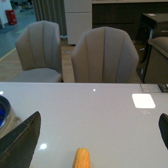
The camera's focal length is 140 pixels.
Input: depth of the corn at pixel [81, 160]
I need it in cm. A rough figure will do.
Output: Around 37 cm.
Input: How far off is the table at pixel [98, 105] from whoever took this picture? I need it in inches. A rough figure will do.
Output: It's about 25 in away.
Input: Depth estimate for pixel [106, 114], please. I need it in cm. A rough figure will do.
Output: Maybe 59 cm.
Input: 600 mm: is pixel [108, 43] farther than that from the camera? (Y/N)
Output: Y
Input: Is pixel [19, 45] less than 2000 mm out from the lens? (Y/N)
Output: Y
